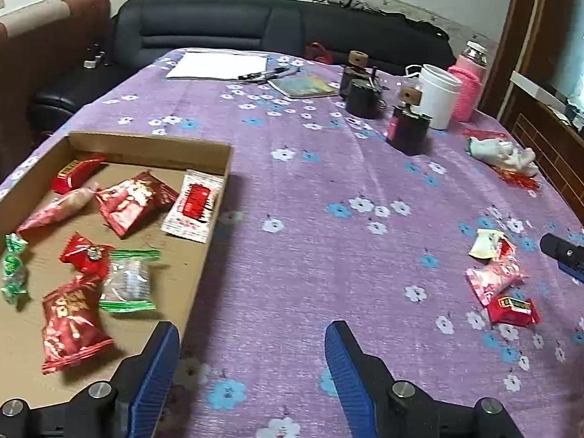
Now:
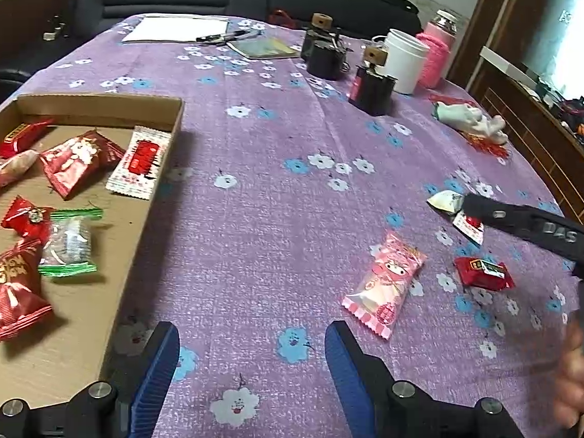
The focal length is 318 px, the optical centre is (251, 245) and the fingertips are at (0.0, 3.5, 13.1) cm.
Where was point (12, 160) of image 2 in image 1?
[68, 196]
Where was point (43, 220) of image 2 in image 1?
[102, 258]
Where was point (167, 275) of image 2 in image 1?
[220, 314]
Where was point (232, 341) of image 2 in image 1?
[278, 375]
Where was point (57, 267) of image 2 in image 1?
[117, 303]
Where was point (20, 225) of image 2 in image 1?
[78, 261]
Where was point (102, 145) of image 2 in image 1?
[156, 188]
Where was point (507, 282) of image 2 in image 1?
[533, 318]
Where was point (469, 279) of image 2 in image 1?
[497, 316]
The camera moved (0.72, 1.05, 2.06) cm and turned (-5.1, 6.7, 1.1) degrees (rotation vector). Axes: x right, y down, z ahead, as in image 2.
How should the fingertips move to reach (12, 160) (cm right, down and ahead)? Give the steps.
Same point in image 1: (68, 196)
Lens distortion: too large to triangulate
Estimated depth ≈ 20.7 cm
Right of the camera ≈ -20.4 cm
Down from the camera ≈ -7.3 cm
Offset = (right, down, depth) - fingertips = (-20.4, -7.3, 20.7) - (0.0, 3.5, 13.1) = (-20.4, -10.8, 7.6) cm
Between the fingers? no
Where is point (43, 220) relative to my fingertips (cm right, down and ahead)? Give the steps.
Same point in image 1: (102, 258)
Lens distortion: too large to triangulate
Estimated depth ≈ 19.2 cm
Right of the camera ≈ -14.9 cm
Down from the camera ≈ -1.8 cm
Offset = (right, down, depth) - fingertips = (-14.9, -1.8, 19.2) - (0.0, 3.5, 13.1) = (-14.9, -5.3, 6.1) cm
Between the fingers? no
